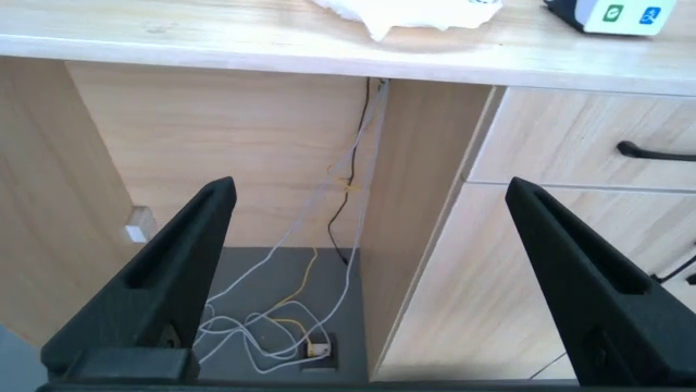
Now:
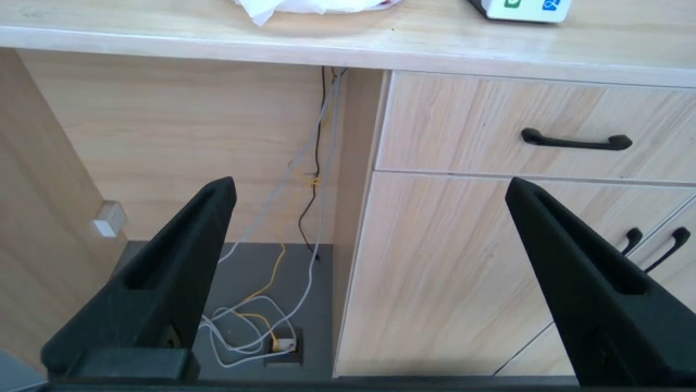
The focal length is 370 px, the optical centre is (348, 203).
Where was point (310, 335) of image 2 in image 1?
[344, 341]
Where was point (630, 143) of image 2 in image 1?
out of view
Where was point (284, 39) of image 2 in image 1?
[406, 55]
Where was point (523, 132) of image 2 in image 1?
[619, 145]
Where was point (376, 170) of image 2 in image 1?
[468, 181]
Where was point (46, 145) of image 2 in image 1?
[87, 151]
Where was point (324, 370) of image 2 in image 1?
[359, 375]
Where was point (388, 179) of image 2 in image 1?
[478, 190]
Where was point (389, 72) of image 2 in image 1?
[502, 88]
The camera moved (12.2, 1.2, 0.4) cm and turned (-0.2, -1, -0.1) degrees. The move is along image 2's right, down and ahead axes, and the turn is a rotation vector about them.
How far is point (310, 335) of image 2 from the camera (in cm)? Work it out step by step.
Match in image 1: (344, 341)
Lens distortion: small
Without the rotation = (344, 341) rotated by (0.2, 1, 0.1) degrees = (350, 340)
Shift in x = 350 - 310 = 40 px
Pixels from centre = 350 - 348 = 2 px
Depth = (focal length · move right - pixels from centre · move ahead) / shift = (370 · 12.2 - 2 · 0.4) / 40 = (4514 - 0.8) / 40 = 4513.2 / 40 = 112.8 cm
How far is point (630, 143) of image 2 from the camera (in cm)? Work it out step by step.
Match in image 1: out of view, so can't triangulate
Depth by eye ≈ 41.6 cm
